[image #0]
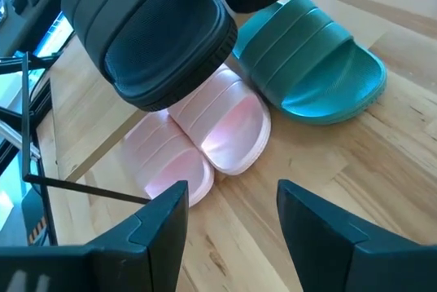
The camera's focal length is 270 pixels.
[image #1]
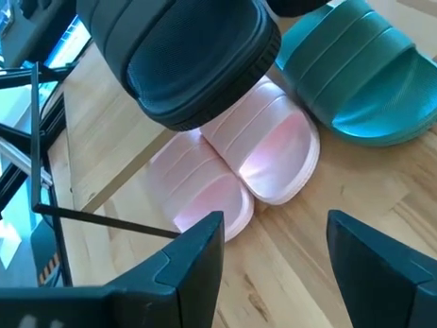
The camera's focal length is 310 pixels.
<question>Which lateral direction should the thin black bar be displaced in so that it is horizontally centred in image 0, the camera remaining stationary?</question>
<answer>right</answer>
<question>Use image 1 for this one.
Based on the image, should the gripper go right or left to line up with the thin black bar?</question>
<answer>left</answer>
